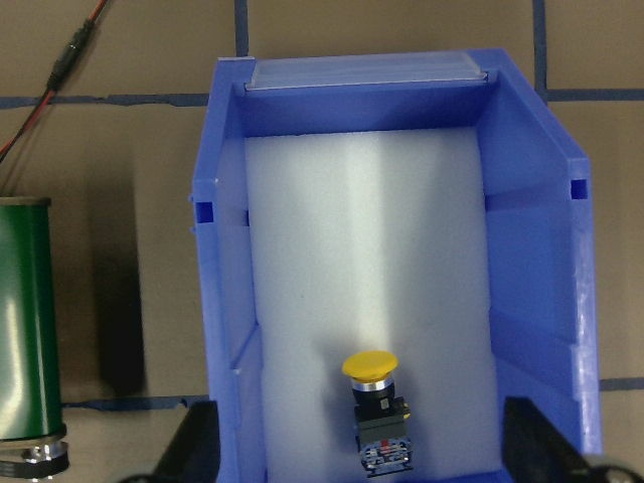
In camera coordinates, the spot at (228, 85) has a depth of 29.5 cm.
The spot at (370, 335) lies at roughly 34.2 cm from the camera.
In this image, the depth of the spot at (326, 361) is roughly 34.1 cm.
Relative to the camera, the spot at (331, 158) sits at a depth of 34.0 cm.
The spot at (331, 158) and the spot at (228, 85) sit about 8.8 cm from each other.
In this image, the depth of the spot at (383, 323) is roughly 34.2 cm.
The distance from the camera to the spot at (287, 270) is 33.9 cm.
